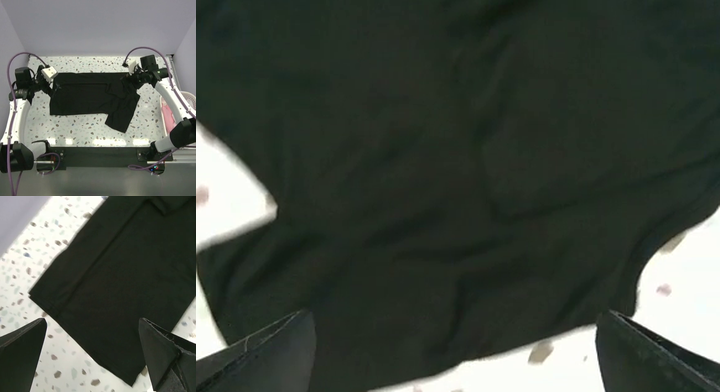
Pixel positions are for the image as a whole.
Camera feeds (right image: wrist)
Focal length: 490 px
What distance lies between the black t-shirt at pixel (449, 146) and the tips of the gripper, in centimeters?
Roughly 20.0 centimeters.
